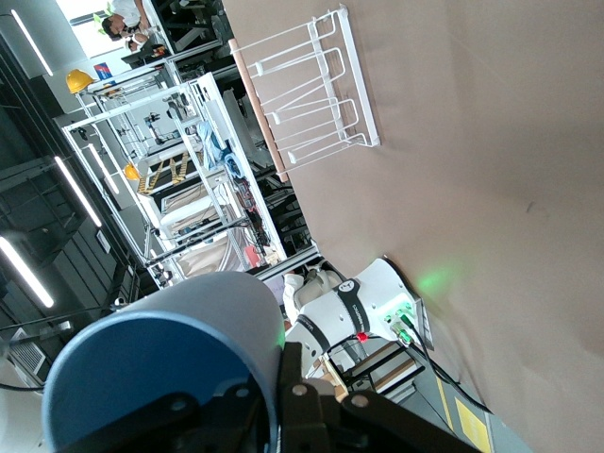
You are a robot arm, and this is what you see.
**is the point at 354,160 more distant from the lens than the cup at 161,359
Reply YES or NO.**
YES

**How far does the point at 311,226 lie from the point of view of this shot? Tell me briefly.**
158.9cm or so.

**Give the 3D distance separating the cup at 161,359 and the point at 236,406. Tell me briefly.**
It's about 8.9cm.

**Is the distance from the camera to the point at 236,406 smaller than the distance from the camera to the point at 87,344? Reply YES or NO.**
YES

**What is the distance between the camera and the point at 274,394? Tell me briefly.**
Looks like 12.2cm.

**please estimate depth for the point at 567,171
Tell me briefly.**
It's roughly 36.6cm from the lens.

